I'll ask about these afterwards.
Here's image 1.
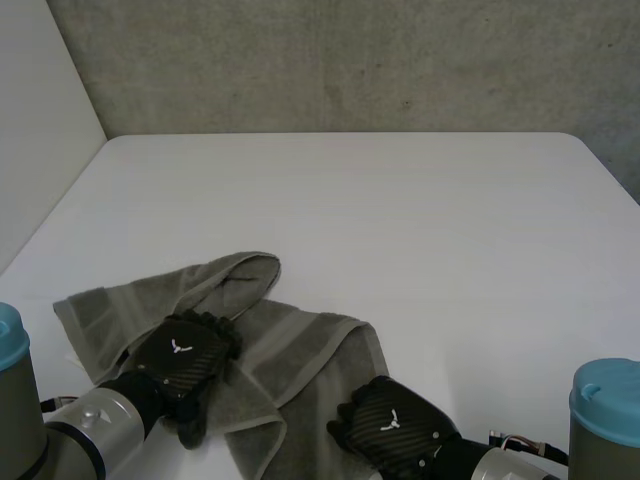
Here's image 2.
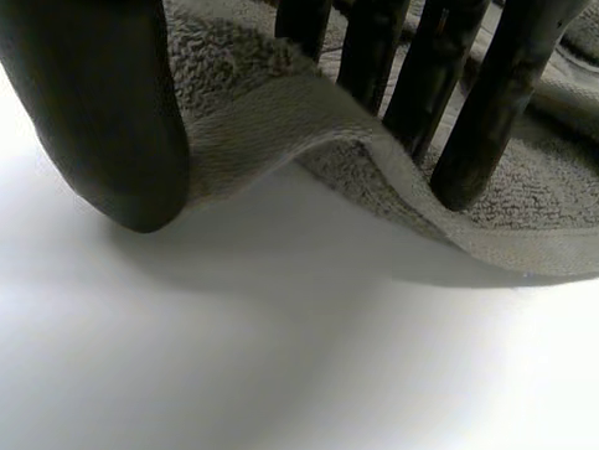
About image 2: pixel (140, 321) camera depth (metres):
0.117
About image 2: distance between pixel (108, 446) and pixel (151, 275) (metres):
0.040
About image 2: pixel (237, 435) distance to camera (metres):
0.108
